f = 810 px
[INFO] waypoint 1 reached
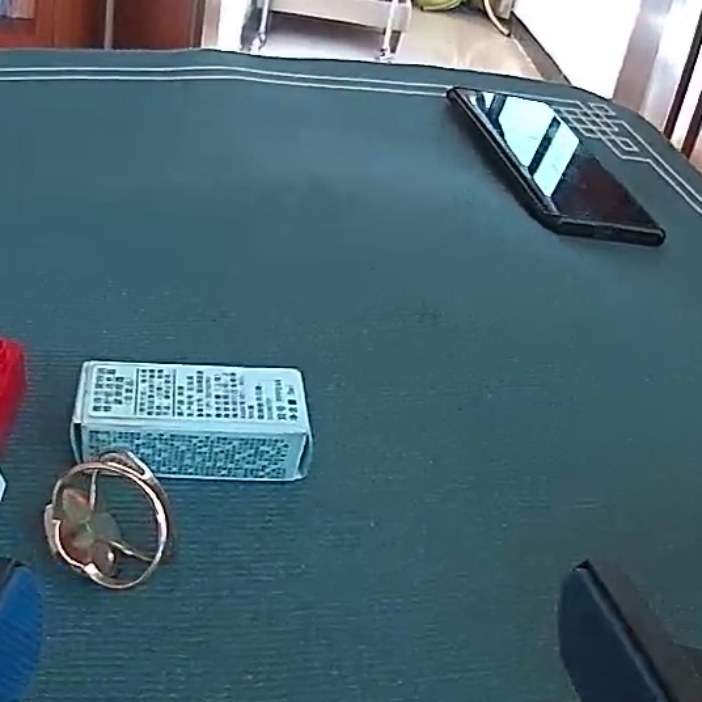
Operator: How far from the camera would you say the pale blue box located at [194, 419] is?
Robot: It's about 21.6 cm away.
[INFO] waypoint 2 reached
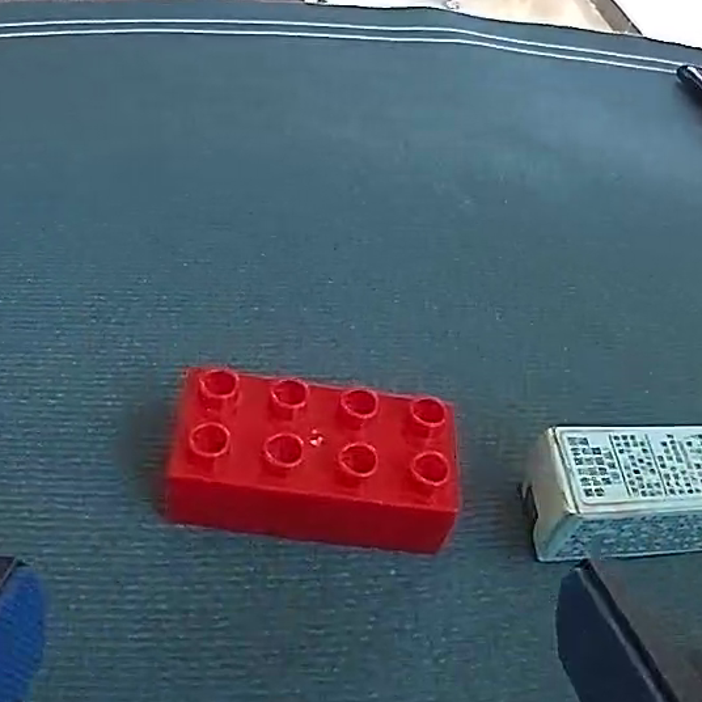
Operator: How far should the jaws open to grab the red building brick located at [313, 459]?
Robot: Close to 3.6 cm.
